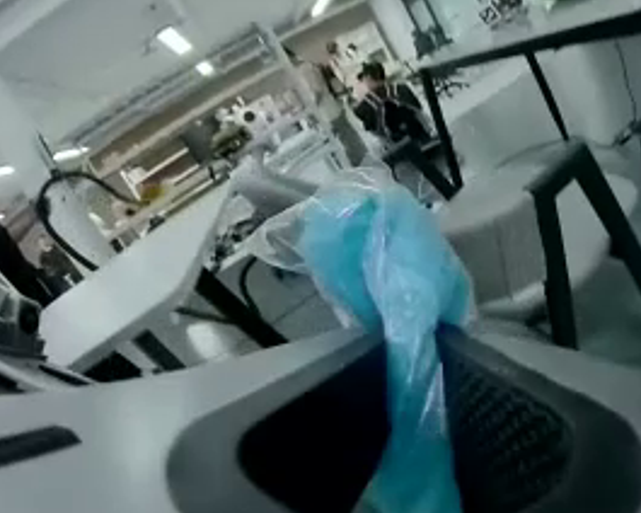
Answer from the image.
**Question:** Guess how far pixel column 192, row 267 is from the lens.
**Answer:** 40.0 cm

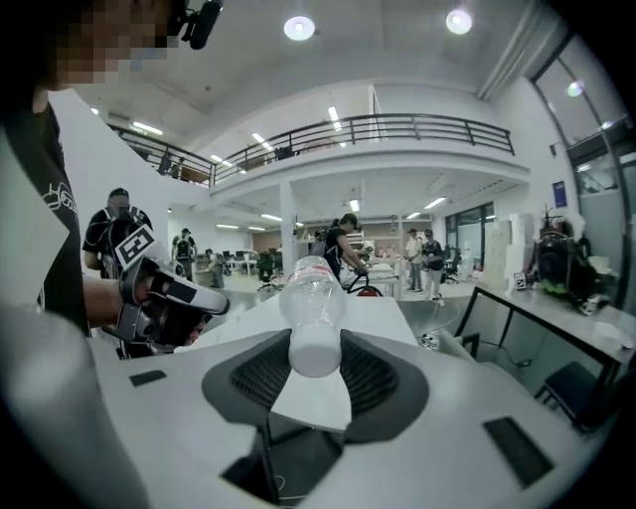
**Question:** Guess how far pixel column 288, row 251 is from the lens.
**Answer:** 286.2 cm

